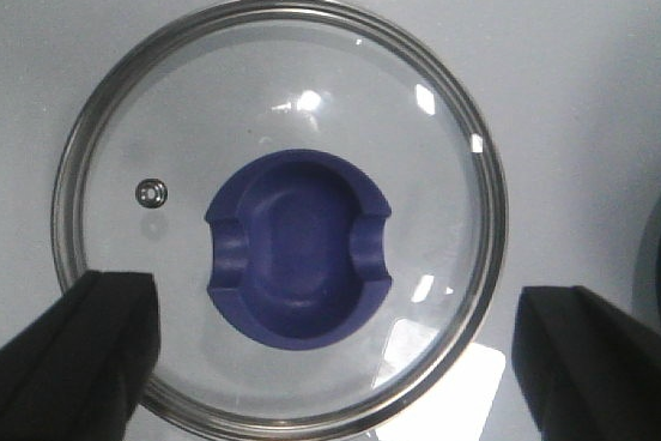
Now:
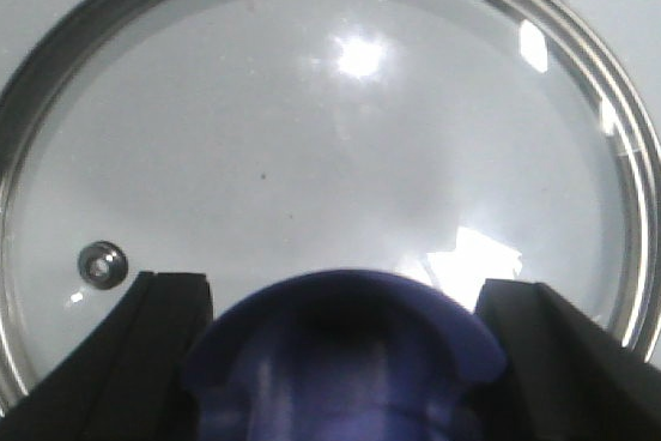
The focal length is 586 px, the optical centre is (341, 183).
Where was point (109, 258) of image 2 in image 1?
[156, 188]
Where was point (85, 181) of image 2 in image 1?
[141, 139]
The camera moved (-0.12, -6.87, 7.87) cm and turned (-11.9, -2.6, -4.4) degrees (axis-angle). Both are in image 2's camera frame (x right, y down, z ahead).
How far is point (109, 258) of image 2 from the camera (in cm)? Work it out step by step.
Same point in image 1: (156, 188)
Lens distortion: small
With the camera's turn undone = (156, 188) rotated by (11.9, 2.6, 4.4) degrees = (186, 52)
Parallax in y = 52 - 258 = -206 px
Pixels from centre = 52 - 183 = -131 px
Depth = (focal length * move down - pixels from centre * move ahead) / parallax = (586 * (-6.87) - (-131) * 7.87) / (-206) = (-4025.82 - (-1030.97)) / (-206) = -2994.85 / (-206) = 14.5 cm
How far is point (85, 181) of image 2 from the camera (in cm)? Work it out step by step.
Same point in image 1: (141, 139)
Lens distortion: small
With the camera's turn undone = (141, 139) rotated by (11.9, 2.6, 4.4) degrees = (172, 0)
Parallax in y = 0 - 181 = -181 px
Pixels from centre = 0 - 183 = -183 px
Depth = (focal length * move down - pixels from centre * move ahead) / parallax = (586 * (-6.87) - (-183) * 7.87) / (-181) = (-4025.82 - (-1440.21)) / (-181) = -2585.61 / (-181) = 14.3 cm
